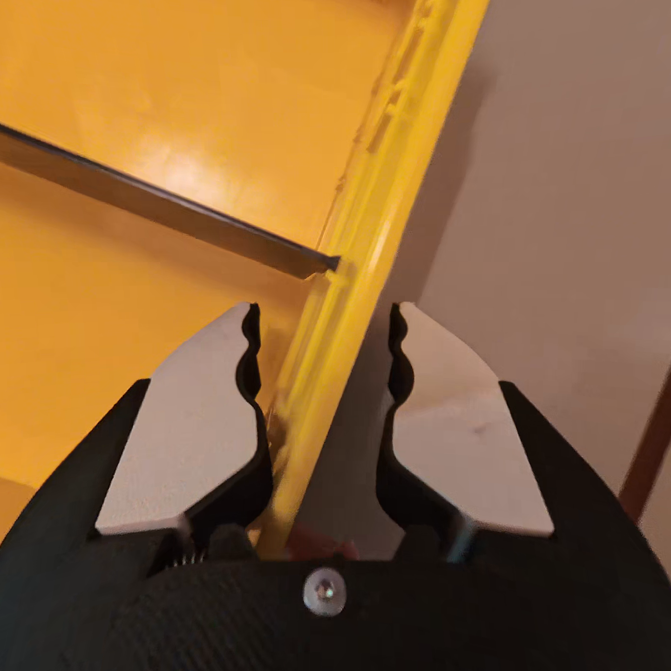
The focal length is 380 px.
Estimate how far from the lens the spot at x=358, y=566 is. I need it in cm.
5.3

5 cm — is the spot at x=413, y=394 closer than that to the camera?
no

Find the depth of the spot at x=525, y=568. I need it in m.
0.058

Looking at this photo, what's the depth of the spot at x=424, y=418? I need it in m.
0.082

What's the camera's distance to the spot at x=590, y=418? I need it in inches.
7.8

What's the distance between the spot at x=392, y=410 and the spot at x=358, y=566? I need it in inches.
1.4

